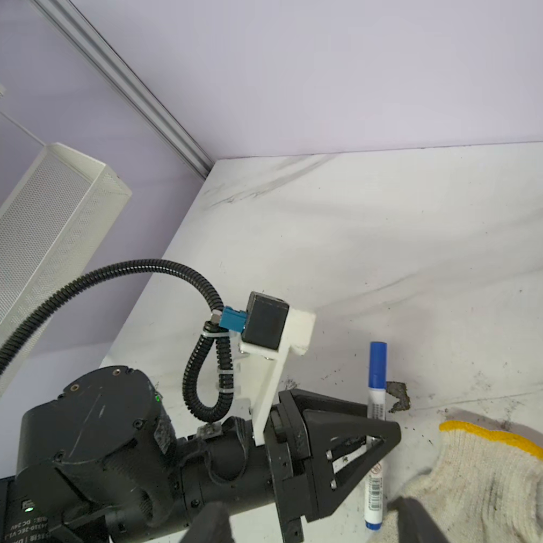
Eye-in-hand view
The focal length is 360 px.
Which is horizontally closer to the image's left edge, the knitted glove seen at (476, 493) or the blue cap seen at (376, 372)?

the blue cap

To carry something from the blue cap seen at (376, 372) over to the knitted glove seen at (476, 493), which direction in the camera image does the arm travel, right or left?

right

